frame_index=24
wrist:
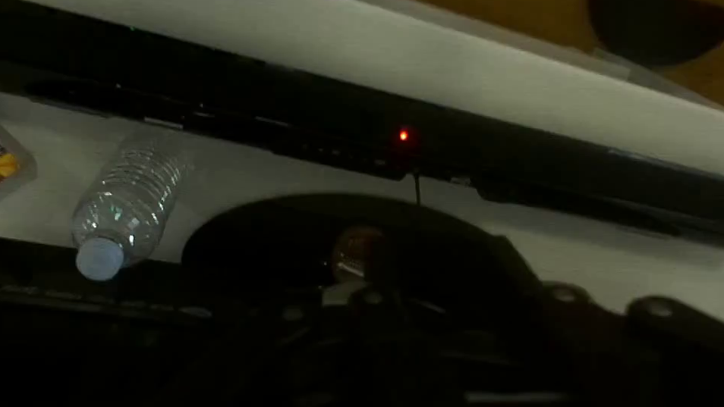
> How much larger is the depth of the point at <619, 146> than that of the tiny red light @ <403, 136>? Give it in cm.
11.2 cm.
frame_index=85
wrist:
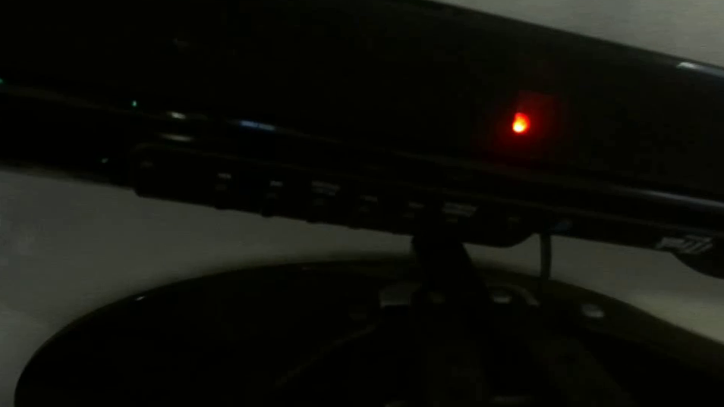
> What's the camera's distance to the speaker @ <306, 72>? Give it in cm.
14.8 cm.
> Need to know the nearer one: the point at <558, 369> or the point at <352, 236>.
The point at <558, 369>.
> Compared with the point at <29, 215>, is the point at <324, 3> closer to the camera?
Yep.
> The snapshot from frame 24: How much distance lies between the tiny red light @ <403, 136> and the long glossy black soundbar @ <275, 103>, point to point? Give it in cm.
11.1 cm.
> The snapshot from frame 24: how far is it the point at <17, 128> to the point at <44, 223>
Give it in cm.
10.5 cm.
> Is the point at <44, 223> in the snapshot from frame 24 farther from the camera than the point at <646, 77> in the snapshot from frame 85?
Yep.
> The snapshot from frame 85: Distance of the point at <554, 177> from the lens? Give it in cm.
16.0 cm.
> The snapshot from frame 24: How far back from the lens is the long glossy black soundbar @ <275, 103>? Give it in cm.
45.2 cm.
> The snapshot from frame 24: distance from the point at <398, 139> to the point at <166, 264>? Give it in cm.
26.7 cm.
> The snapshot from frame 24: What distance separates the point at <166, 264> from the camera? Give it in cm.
55.3 cm.
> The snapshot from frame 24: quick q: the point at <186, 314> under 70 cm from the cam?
Yep.
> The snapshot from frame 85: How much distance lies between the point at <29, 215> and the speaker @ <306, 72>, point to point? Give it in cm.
16.0 cm.
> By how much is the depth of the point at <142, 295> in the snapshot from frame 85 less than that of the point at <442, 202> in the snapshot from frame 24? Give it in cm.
33.9 cm.
